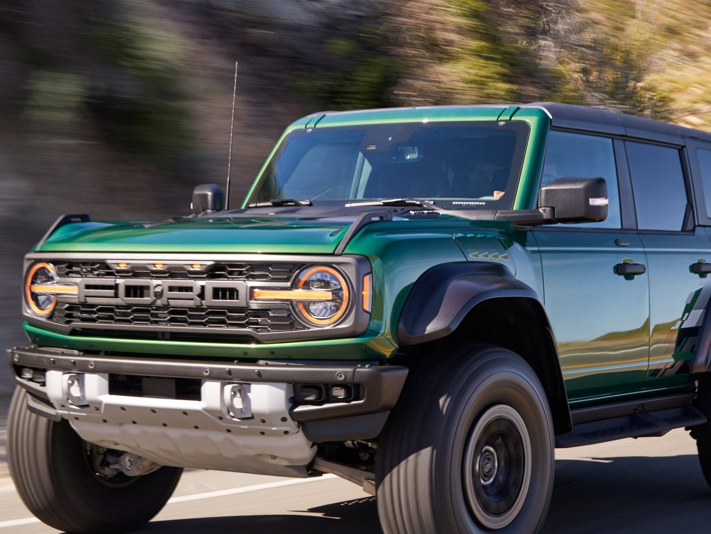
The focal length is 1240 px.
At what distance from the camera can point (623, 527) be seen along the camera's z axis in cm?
620

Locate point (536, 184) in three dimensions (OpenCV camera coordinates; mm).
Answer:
(837, -380, 5745)

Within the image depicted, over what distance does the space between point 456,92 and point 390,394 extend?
11.5m

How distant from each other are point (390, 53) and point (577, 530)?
34.8 ft

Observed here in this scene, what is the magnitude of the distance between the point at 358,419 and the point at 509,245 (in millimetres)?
1153

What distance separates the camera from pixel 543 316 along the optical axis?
211 inches

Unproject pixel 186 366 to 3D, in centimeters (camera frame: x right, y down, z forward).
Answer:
(-64, 37, 472)

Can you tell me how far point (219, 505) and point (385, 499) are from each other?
2046 mm

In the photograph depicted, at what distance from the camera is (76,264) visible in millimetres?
5232

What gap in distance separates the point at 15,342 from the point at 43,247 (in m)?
4.89

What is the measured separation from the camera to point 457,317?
15.7ft

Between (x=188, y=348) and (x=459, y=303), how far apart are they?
1.06 m

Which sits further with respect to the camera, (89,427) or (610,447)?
(610,447)

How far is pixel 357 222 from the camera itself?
470 centimetres

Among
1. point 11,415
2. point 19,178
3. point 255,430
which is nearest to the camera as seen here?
point 255,430

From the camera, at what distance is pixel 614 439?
19.1ft

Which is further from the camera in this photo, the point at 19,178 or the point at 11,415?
the point at 19,178

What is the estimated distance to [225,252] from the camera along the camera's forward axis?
4.79 m

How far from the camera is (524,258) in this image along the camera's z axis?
5405mm

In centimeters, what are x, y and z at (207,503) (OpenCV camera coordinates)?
(-79, 126, 662)

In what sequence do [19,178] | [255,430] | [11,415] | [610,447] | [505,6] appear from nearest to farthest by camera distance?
1. [255,430]
2. [11,415]
3. [610,447]
4. [19,178]
5. [505,6]

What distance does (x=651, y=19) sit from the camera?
1002 inches
